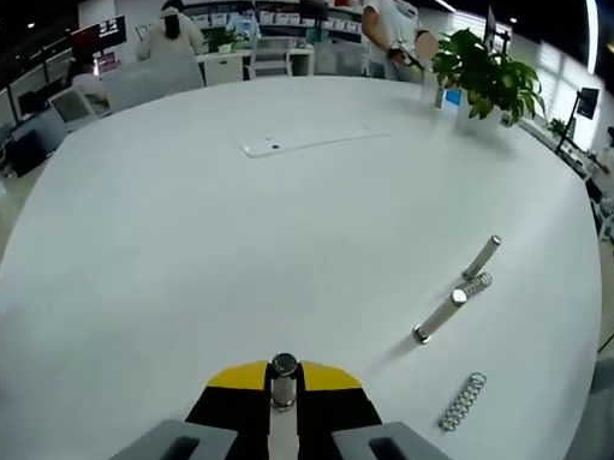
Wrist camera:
From where the picture was taken, the spot at x=239, y=192 is about 29.2 cm away.
The distance separating the spot at x=273, y=292 and the spot at x=182, y=177 is roughly 22.3 cm.
The distance between the lens and the spot at x=466, y=356 is 16.3 cm.
Between the spot at x=76, y=330 and the spot at x=215, y=46, the one lying at greater depth is the spot at x=215, y=46.
The spot at x=239, y=192 and the spot at x=215, y=46 are 353.6 cm apart.
Depth comparison of the spot at x=182, y=177 and the spot at x=183, y=71: the farther is the spot at x=183, y=71.
